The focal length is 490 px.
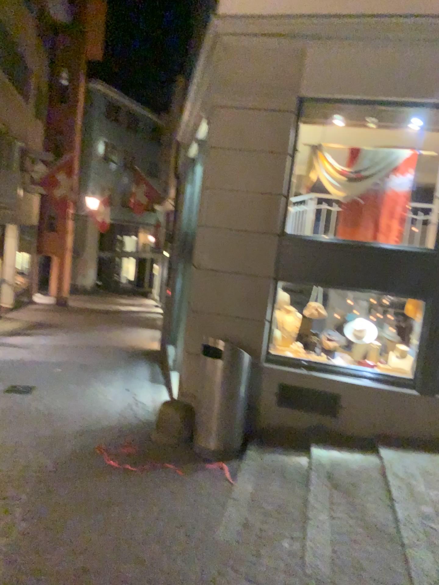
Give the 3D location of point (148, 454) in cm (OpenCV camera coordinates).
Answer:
(-67, 161, 464)

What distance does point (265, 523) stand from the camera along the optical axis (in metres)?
3.41

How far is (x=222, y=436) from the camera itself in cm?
473

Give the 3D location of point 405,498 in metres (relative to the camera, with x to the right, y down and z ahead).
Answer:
(1.45, 1.65, 3.77)

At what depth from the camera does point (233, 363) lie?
4.76 meters

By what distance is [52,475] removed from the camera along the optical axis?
4.12 meters

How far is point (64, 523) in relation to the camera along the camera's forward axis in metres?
3.35

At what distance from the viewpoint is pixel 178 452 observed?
4719 millimetres

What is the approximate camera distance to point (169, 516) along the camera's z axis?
3.50m

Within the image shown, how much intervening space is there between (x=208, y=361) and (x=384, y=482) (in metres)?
1.92

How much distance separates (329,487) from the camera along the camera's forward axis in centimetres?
403

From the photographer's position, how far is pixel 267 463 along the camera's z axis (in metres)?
4.57

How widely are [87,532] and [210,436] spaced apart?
5.61 feet

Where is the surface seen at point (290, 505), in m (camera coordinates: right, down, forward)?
(0.55, 1.68, 3.71)
